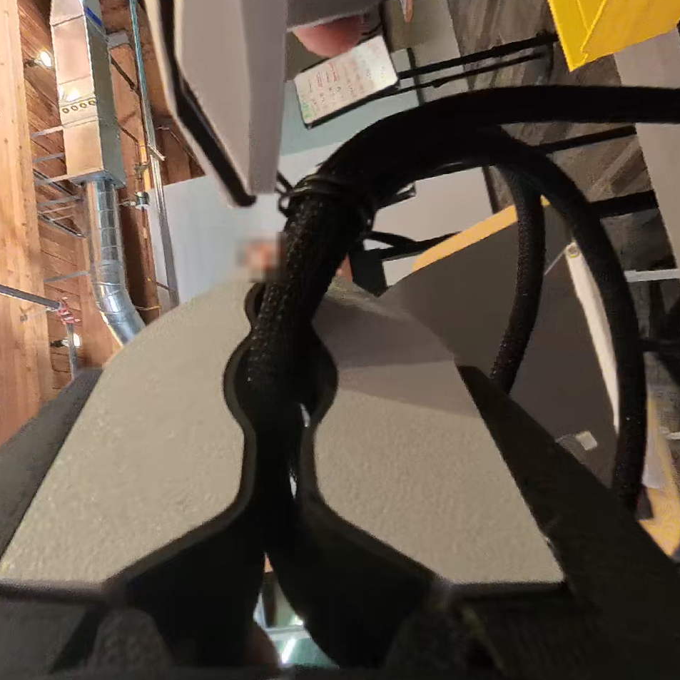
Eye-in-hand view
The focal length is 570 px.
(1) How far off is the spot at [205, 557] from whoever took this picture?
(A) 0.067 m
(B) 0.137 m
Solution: (A)
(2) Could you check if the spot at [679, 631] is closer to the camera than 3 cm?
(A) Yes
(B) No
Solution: (B)
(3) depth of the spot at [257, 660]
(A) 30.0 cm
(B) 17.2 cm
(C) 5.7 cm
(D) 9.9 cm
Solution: (D)
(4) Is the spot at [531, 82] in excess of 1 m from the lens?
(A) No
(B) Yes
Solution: (B)
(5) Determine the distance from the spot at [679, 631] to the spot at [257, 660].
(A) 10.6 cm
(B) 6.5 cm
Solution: (B)
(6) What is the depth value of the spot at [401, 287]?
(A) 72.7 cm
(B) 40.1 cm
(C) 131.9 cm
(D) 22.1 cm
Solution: (A)
